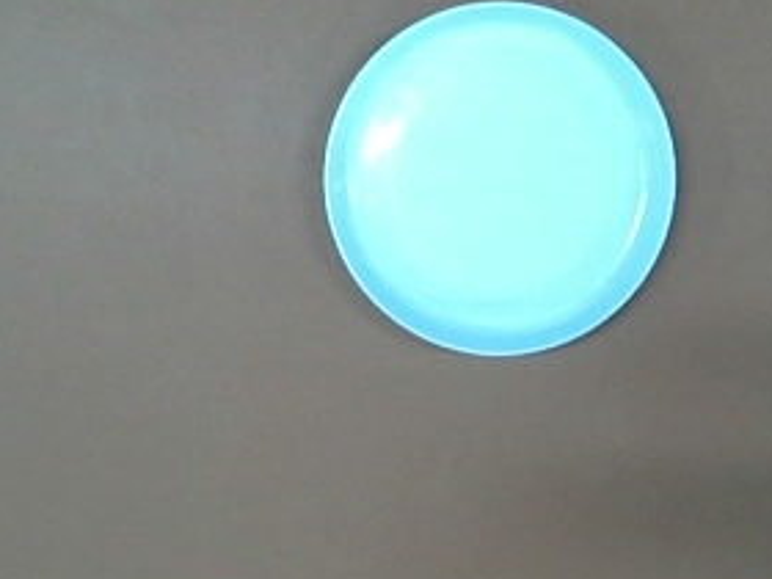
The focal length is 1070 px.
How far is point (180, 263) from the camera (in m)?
0.585
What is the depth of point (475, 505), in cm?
60.2
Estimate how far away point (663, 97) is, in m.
0.576
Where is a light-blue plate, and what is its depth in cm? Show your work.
Position in the image: (500, 153)
Edge pixels: (500, 4), (500, 354)
Span in the image = 354 - 4 = 350 px
Actual span ~ 18.4 cm
Distance = focal length * actual span / span in the image = 1070 * 18.4 / 350 = 56.3 cm
